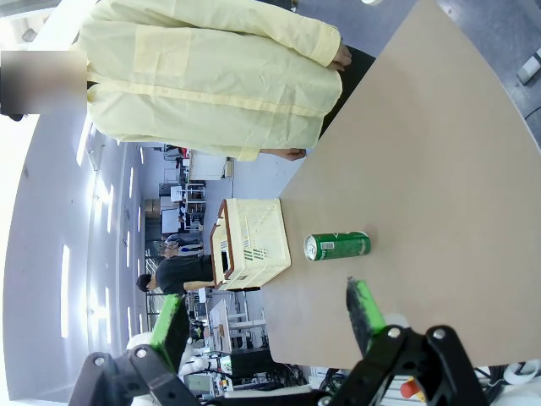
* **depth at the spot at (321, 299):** 81 centimetres
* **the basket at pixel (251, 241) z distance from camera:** 98 centimetres
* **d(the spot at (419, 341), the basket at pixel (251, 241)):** 89 centimetres
